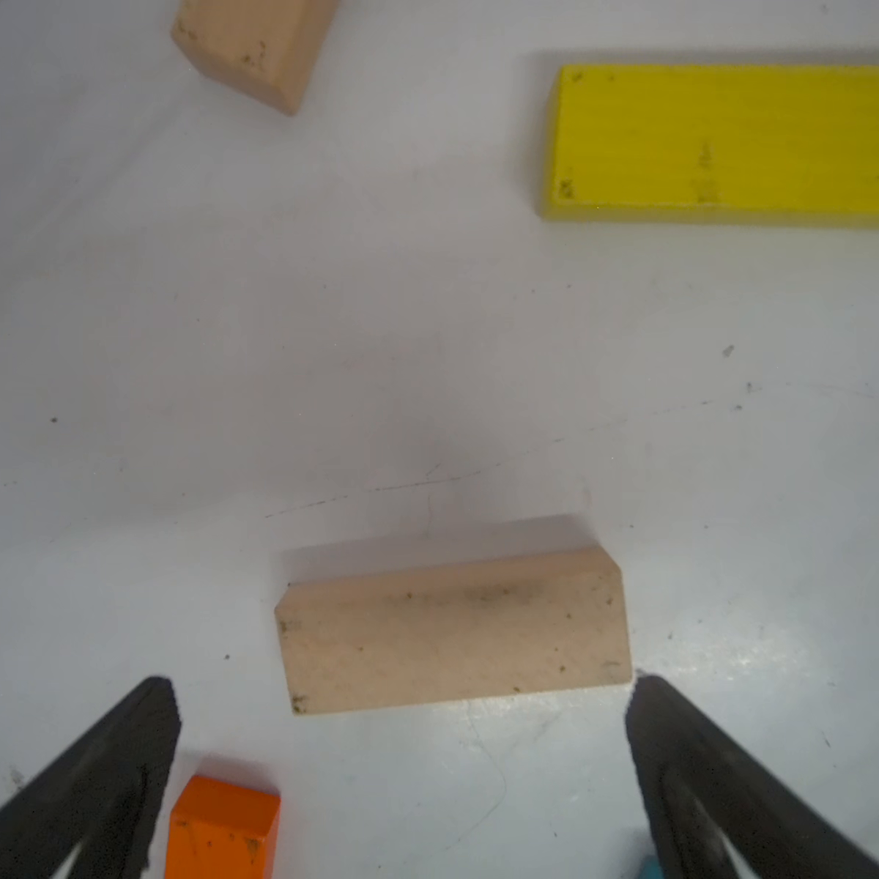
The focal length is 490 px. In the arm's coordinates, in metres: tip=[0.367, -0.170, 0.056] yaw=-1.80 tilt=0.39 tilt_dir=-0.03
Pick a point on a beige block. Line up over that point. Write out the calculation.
Beige block: at (506, 627)
Going straight down, the gripper lands at: (414, 628)
Gap right in the picture ≈ 0.024 m
Gap up in the picture ≈ 0.000 m
Picture right, in the arm's axes = (cos(yaw), sin(yaw)) = (cos(-1.80), sin(-1.80)) = (-0.227, -0.974)
Picture up, in the arm's axes = (-sin(yaw), cos(yaw)) = (0.974, -0.227)
Move = gap right × picture right + gap up × picture up = 0.024 × (-0.227, -0.974) + 0.000 × (0.974, -0.227) = (-0.005, -0.023) m
Target = tip + move = (0.367, -0.170) + (-0.005, -0.023) = (0.362, -0.193) m
Length of the move = √((-0.005)² + (-0.023)²) = 0.024 m
Lined up before moving (within 0.02 m)? 0.024 ≥ 0.02, so no
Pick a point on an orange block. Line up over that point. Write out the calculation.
Orange block: at (223, 834)
Going straight down, the gripper lands at: (414, 628)
Gap right in the picture ≈ -0.053 m
Gap up in the picture ≈ -0.060 m
Picture right, in the arm's axes = (cos(yaw), sin(yaw)) = (cos(-1.80), sin(-1.80)) = (-0.227, -0.974)
Picture up, in the arm's axes = (-sin(yaw), cos(yaw)) = (0.974, -0.227)
Move = gap right × picture right + gap up × picture up = -0.053 × (-0.227, -0.974) + (-0.060) × (0.974, -0.227) = (-0.046, 0.065) m
Target = tip + move = (0.367, -0.170) + (-0.046, 0.065) = (0.321, -0.105) m
Length of the move = √((-0.046)² + 0.065²) = 0.080 m
Lined up before moving (within 0.02 m)? 0.080 ≥ 0.02, so no
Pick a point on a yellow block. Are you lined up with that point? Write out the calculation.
Yellow block: at (677, 144)
Going straight down, the gripper lands at: (414, 628)
Gap right in the picture ≈ 0.058 m
Gap up in the picture ≈ 0.106 m
Picture right, in the arm's axes = (cos(yaw), sin(yaw)) = (cos(-1.80), sin(-1.80)) = (-0.227, -0.974)
Picture up, in the arm's axes = (-sin(yaw), cos(yaw)) = (0.974, -0.227)
Move = gap right × picture right + gap up × picture up = 0.058 × (-0.227, -0.974) + 0.106 × (0.974, -0.227) = (0.090, -0.081) m
Target = tip + move = (0.367, -0.170) + (0.090, -0.081) = (0.457, -0.251) m
Length of the move = √(0.090² + (-0.081)²) = 0.121 m
Lined up (within 0.02 m)? 0.121 ≥ 0.02, so no
